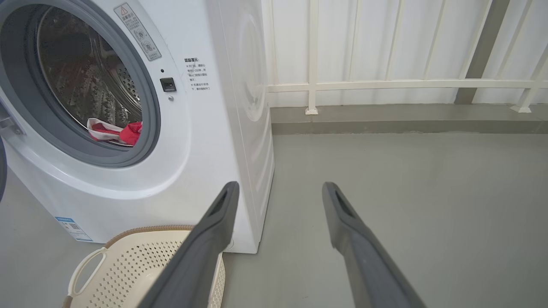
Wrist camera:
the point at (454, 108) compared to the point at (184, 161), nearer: The point at (184, 161).
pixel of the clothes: (128, 133)
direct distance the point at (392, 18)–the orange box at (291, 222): Not in view.
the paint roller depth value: Paint roller not found.
